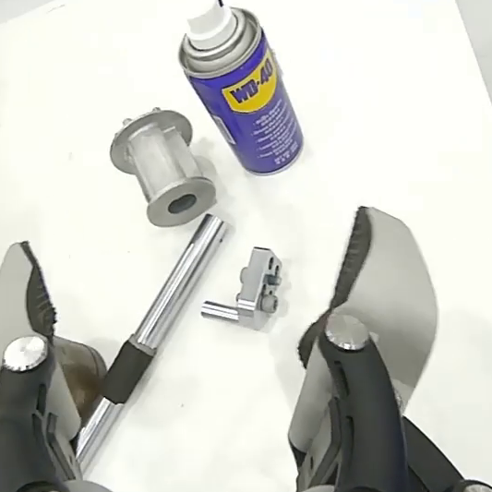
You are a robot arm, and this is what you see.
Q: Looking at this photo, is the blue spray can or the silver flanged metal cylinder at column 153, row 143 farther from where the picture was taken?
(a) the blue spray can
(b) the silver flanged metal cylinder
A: (b) the silver flanged metal cylinder
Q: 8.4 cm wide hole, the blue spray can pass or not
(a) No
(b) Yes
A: (b) Yes
